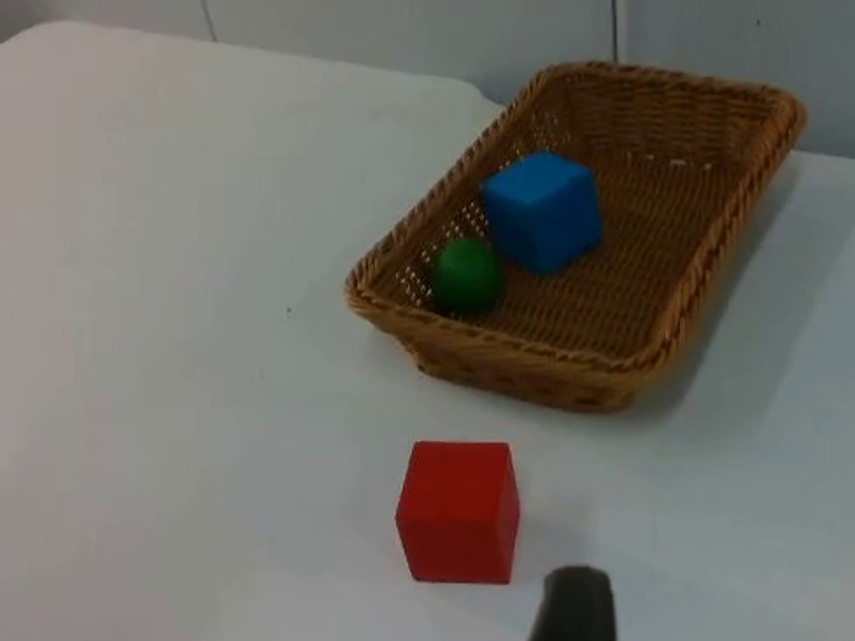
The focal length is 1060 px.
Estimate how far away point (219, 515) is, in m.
0.557
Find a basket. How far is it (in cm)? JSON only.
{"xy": [682, 149], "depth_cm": 74.0}
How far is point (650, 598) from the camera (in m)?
0.492
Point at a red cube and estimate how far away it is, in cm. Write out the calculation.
Location: (459, 508)
Opposite edges: (456, 582), (460, 444)
Span in the image = sqrt((460 - 456)^2 + (582 - 444)^2) = 138 px
Actual span ≈ 6.5 cm
Depth = focal length * actual span / span in the image = 1060 * 6.5 / 138 = 49.9 cm
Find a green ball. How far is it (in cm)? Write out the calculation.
Location: (468, 279)
Opposite edges: (467, 239), (467, 314)
Span in the image = 314 - 239 = 75 px
Actual span ≈ 4.4 cm
Depth = focal length * actual span / span in the image = 1060 * 4.4 / 75 = 62.2 cm
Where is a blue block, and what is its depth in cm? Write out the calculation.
Location: (538, 202)
Opposite edges: (531, 157), (554, 270)
Span in the image = sqrt((554 - 531)^2 + (270 - 157)^2) = 115 px
Actual span ≈ 7.2 cm
Depth = focal length * actual span / span in the image = 1060 * 7.2 / 115 = 66.4 cm
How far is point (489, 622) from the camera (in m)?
0.491
